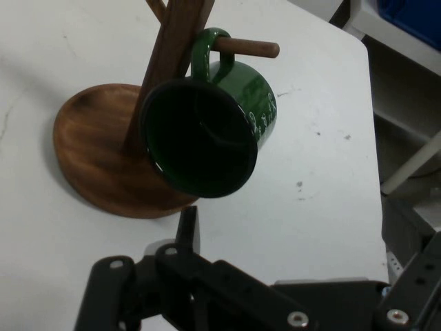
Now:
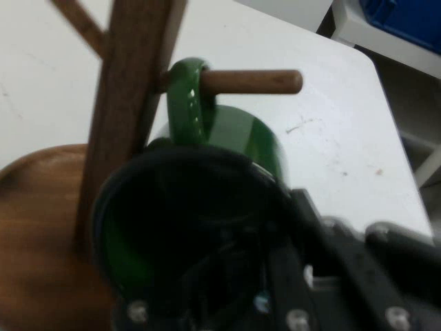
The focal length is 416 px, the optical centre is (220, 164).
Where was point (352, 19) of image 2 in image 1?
[365, 10]
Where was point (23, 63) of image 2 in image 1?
[78, 14]
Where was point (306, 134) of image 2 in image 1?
[293, 100]
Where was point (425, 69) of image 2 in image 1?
[427, 65]
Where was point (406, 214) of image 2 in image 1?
[361, 170]
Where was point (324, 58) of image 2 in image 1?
[324, 41]
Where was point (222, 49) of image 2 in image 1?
[236, 23]
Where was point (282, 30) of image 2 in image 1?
[292, 12]
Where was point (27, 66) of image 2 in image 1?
[82, 17]
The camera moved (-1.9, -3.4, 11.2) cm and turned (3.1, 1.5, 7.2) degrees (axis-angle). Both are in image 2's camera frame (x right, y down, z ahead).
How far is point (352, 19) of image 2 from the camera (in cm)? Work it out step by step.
In image 1: (365, 10)
Lens distortion: small
Without the rotation = (365, 10) rotated by (-3.1, -1.5, -7.2) degrees = (332, 20)
Shift in x = 332 - 352 = -20 px
Pixels from centre = 332 - 220 = 112 px
Depth = (focal length * move right - pixels from centre * move ahead) / shift = (416 * (-1.9) - 112 * 11.2) / (-20) = (-790.4 - 1254.4) / (-20) = -2044.8 / (-20) = 102.2 cm
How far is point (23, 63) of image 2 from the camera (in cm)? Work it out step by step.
In image 1: (78, 14)
Lens distortion: small
Without the rotation = (78, 14) rotated by (-3.1, -1.5, -7.2) degrees = (52, 57)
Shift in x = 52 - 23 = 29 px
Pixels from centre = 52 - 220 = -168 px
Depth = (focal length * move right - pixels from centre * move ahead) / shift = (416 * (-1.9) - (-168) * 11.2) / 29 = (-790.4 - (-1881.6)) / 29 = 1091.2 / 29 = 37.6 cm
